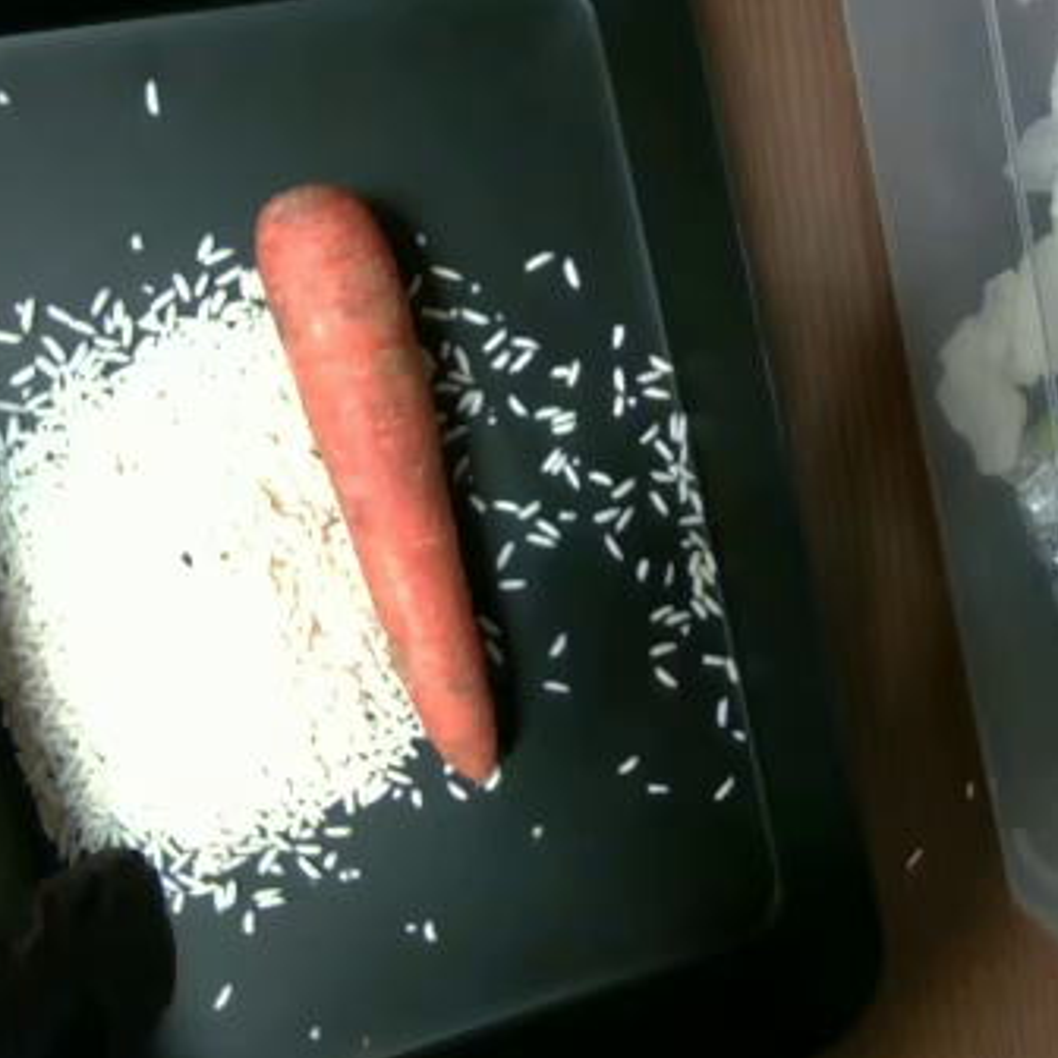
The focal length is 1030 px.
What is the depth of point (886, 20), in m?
0.245
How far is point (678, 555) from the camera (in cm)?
26.0
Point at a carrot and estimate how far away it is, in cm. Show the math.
Position in the image: (325, 256)
Edges: (301, 191), (493, 767)
Span in the image = sqrt((493 - 301)**2 + (767 - 191)**2) = 607 px
Actual span ~ 13.5 cm
Distance = focal length * actual span / span in the image = 1030 * 13.5 / 607 = 22.9 cm
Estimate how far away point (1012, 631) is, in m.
0.262
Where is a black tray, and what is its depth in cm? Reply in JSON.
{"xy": [647, 961], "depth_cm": 26.7}
